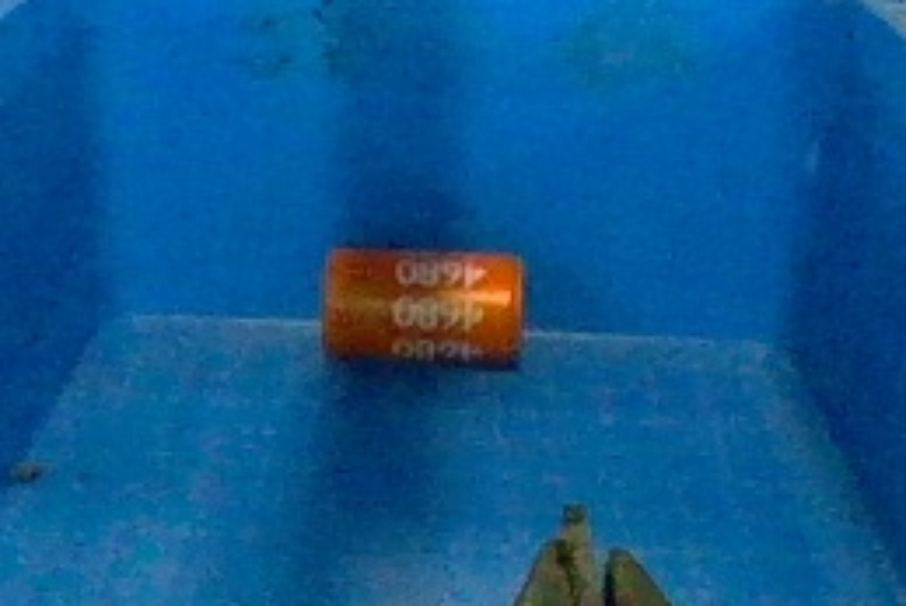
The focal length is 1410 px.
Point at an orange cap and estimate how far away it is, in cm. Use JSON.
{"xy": [397, 306], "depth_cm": 54.6}
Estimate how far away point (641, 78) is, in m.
0.55
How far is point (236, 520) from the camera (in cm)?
47.9
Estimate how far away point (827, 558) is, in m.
0.46
